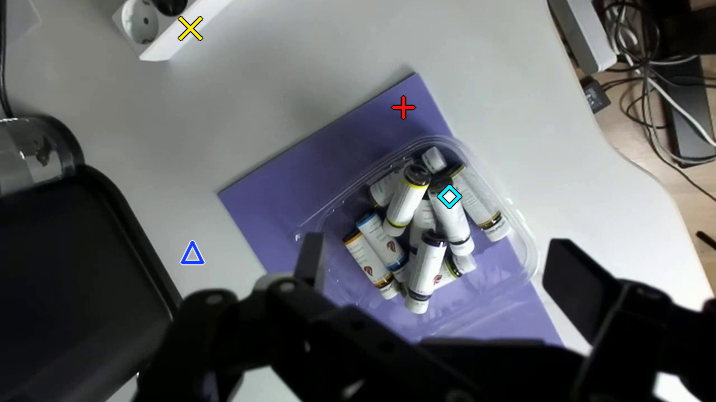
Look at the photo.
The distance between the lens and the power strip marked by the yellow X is 39 cm.
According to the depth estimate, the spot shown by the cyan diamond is 35 cm from the camera.
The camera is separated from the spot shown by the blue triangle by 50 cm.
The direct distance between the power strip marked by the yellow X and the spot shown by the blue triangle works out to 26 cm.
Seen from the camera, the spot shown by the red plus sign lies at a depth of 38 cm.
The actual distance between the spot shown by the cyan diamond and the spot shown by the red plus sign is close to 9 cm.
